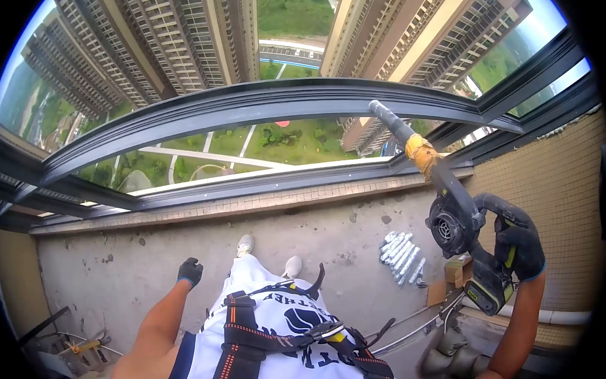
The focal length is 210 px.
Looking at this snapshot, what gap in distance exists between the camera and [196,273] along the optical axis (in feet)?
1.869

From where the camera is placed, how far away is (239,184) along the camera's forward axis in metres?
1.219

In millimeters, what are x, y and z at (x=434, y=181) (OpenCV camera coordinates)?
(250, -16, 337)

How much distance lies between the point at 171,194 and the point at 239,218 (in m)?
0.519

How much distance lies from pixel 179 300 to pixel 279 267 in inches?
41.43

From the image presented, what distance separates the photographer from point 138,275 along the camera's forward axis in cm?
119.4

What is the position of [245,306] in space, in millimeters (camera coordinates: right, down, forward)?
(-95, 195, 296)

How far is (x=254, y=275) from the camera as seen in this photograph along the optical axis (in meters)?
0.633

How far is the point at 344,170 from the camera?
1.332m

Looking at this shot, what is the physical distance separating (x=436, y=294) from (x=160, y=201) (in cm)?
231.6

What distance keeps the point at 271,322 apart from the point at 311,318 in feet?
0.295

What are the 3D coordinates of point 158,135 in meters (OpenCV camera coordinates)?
(-0.396, -0.152, 0.458)

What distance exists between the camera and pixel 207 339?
0.180m

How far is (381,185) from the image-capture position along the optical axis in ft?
4.608

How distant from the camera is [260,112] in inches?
17.92

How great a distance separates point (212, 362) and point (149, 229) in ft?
5.390

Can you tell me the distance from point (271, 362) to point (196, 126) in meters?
0.503

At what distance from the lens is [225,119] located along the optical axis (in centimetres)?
44.9
